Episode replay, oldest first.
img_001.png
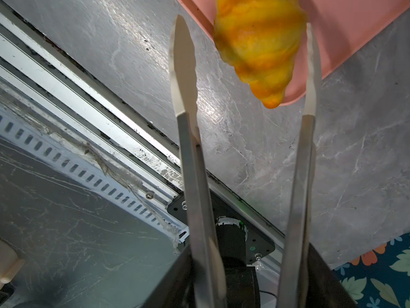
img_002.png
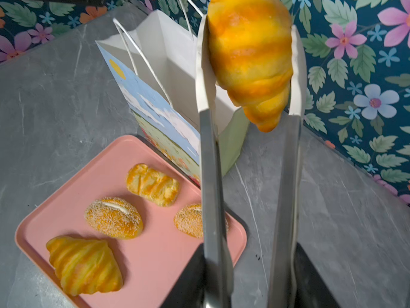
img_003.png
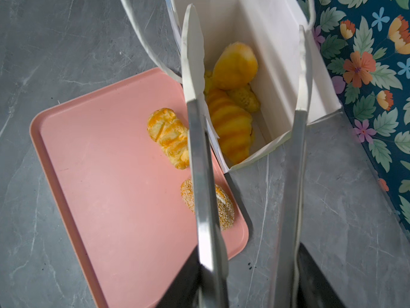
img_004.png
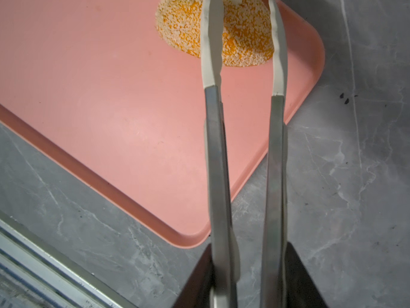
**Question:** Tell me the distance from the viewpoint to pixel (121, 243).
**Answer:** It's roughly 12.0 in from the lens.

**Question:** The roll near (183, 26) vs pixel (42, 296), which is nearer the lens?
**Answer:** The roll near (183, 26) is the nearer one.

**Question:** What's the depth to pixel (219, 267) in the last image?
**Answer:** That's 3.2 in.

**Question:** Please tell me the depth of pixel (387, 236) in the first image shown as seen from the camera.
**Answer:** Somewhere near 13.2 in.

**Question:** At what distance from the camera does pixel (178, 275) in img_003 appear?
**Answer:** 3.0 in, roughly.

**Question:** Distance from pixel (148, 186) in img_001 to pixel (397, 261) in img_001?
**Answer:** The distance is about 20.0 in.

